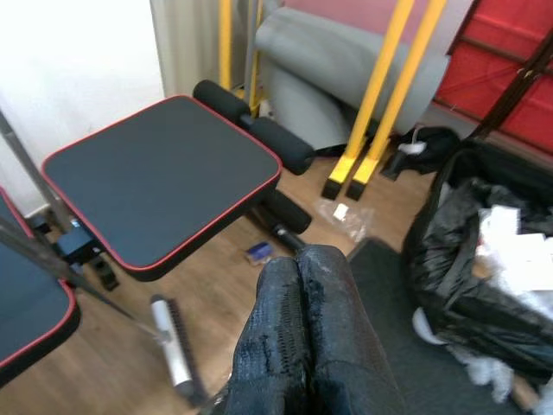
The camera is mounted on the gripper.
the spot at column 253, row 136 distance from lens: 23.8 in
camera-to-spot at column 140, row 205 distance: 19.1 in
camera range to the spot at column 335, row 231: 40.0 in
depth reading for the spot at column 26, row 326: 14.4 in
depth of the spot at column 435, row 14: 32.2 in
